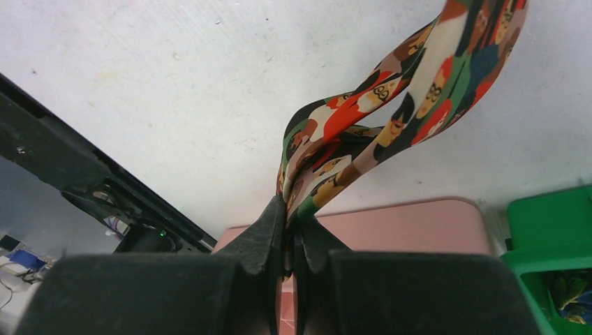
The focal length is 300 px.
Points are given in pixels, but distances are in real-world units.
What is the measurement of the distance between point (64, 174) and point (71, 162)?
40mm

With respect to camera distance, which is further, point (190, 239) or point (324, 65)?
point (190, 239)

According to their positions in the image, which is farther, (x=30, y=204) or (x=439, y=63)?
(x=30, y=204)

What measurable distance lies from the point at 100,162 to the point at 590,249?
44.0 centimetres

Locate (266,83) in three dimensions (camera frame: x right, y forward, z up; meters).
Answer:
(-0.019, 0.216, 0.060)

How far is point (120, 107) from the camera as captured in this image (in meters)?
0.27

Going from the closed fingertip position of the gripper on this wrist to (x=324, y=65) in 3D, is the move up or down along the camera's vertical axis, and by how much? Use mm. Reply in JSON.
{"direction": "up", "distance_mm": 83}

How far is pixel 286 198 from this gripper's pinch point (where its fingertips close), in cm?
3.1

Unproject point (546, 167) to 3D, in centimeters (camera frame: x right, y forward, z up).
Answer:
(17.6, 20.7, 0.0)

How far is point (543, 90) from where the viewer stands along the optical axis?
0.564 ft

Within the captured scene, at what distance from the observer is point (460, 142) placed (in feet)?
0.69

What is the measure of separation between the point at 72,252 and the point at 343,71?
676 millimetres

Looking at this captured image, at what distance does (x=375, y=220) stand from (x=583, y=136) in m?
0.15

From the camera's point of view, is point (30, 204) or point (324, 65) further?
point (30, 204)

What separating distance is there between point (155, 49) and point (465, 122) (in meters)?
0.22

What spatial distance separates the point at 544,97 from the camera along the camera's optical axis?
6.87 inches

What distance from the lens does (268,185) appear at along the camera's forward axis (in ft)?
0.98

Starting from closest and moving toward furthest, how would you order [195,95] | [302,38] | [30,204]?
[302,38]
[195,95]
[30,204]

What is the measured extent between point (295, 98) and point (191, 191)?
185 millimetres

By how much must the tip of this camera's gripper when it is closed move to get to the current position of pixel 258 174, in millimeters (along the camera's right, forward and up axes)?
(-30, 141, 12)

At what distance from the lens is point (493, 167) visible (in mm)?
218

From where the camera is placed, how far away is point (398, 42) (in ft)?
0.57

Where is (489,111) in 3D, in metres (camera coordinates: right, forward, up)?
(0.123, 0.189, 0.035)

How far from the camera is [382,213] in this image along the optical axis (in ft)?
0.88

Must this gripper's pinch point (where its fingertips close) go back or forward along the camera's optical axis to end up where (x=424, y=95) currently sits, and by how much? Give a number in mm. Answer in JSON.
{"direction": "back", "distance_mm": 73}

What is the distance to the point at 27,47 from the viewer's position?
0.807 ft

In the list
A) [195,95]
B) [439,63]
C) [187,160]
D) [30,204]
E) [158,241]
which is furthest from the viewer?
[30,204]
